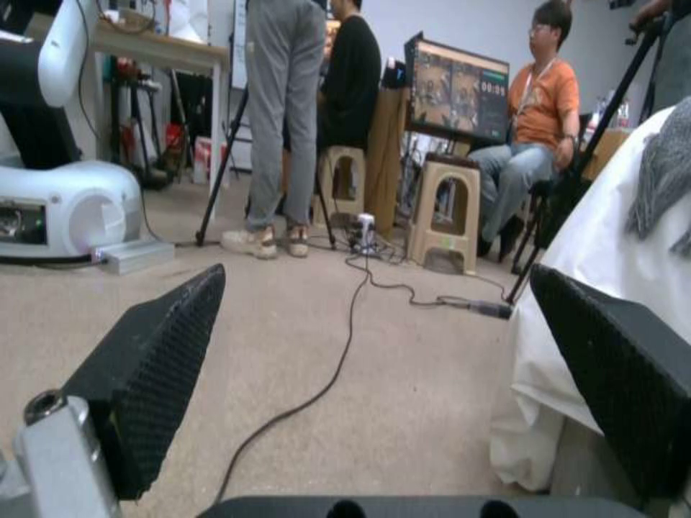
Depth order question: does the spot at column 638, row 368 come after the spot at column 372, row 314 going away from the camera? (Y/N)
N

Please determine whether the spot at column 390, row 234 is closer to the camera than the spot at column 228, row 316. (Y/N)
N

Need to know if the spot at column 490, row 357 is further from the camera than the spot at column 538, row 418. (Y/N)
Y

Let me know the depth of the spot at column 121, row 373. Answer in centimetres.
Looks like 7.3 cm.

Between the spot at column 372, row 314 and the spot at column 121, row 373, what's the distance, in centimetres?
approx 112.5 cm

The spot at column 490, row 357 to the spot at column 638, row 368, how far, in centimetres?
approx 105.7 cm

